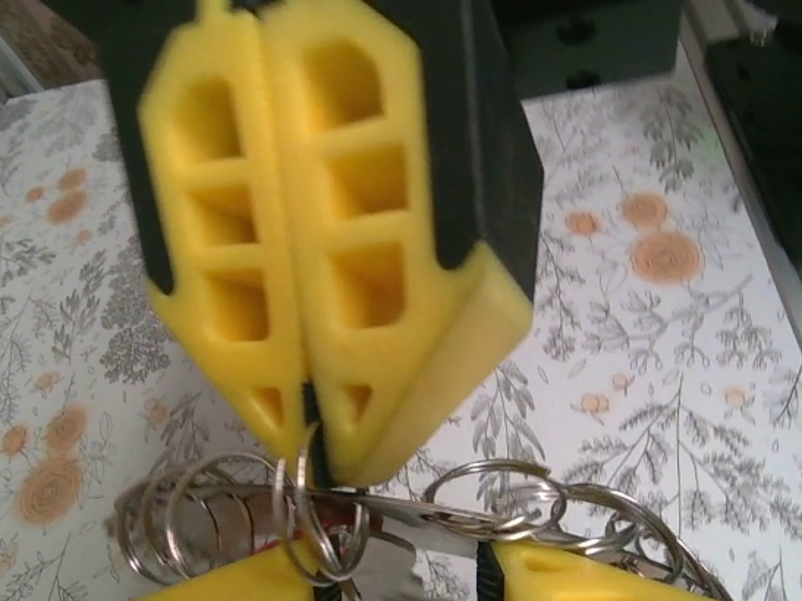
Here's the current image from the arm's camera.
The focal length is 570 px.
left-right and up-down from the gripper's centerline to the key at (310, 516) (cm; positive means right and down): (-1.4, -1.8)
